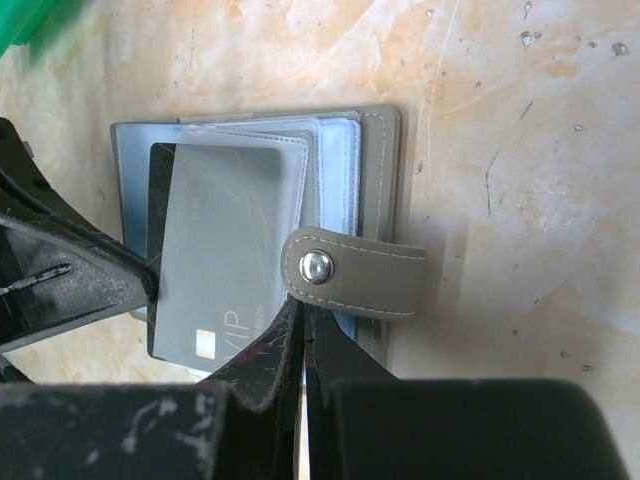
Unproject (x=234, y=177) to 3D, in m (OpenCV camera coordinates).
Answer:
(-0.032, -0.024, 0.165)

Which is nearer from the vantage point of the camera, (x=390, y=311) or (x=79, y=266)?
(x=390, y=311)

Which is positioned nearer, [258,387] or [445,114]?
[258,387]

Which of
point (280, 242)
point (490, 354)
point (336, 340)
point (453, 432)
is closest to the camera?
point (453, 432)

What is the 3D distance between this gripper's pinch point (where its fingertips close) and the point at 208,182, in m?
0.064

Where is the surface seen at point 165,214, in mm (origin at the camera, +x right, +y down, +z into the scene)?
(-67, -11, 187)

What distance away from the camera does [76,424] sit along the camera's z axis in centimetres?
3.2

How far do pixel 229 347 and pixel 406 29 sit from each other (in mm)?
131

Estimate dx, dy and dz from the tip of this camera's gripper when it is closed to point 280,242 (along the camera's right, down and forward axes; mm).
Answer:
(-10, -21, 7)

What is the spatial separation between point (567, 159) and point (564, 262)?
2.6 centimetres

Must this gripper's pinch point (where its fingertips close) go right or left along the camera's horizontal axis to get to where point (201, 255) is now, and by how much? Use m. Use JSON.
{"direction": "left", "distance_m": 0.044}

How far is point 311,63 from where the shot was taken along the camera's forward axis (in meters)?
0.152

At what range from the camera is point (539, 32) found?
107mm

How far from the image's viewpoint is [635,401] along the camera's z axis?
101mm

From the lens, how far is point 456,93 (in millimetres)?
122

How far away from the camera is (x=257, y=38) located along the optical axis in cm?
16.7

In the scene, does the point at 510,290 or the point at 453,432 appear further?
the point at 510,290

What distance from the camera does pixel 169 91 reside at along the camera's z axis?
20.6 centimetres

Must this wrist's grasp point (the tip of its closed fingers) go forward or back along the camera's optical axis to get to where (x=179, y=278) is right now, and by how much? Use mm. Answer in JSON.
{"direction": "forward", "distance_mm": 33}

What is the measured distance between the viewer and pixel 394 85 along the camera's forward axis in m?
0.133

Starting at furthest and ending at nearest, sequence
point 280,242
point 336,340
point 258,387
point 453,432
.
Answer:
point 280,242, point 336,340, point 258,387, point 453,432

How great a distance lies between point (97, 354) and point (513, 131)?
27.6 centimetres

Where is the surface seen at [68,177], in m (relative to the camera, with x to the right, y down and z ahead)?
(-0.166, -0.041, 0.284)

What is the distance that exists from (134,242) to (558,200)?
183 mm

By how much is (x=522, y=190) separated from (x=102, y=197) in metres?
0.233

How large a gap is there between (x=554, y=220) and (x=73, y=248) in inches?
6.47

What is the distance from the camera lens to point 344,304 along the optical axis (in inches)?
4.97
